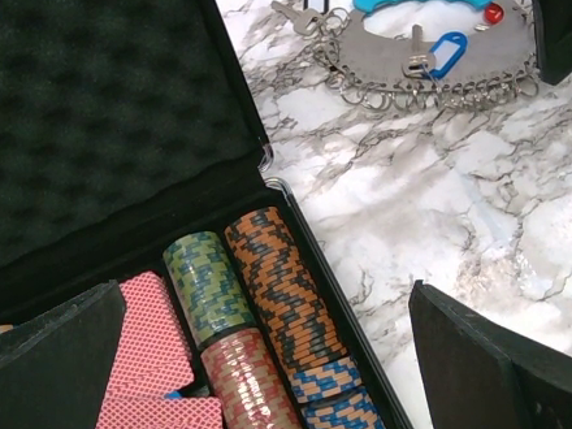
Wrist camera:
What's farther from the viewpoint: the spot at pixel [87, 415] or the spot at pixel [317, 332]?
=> the spot at pixel [317, 332]
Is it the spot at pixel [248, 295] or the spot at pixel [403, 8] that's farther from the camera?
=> the spot at pixel [403, 8]
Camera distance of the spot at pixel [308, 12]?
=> 44.7cm
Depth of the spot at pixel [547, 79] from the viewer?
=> 34.7cm
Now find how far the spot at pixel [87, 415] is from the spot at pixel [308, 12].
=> 40.1cm
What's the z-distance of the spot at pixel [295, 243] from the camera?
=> 32.9cm
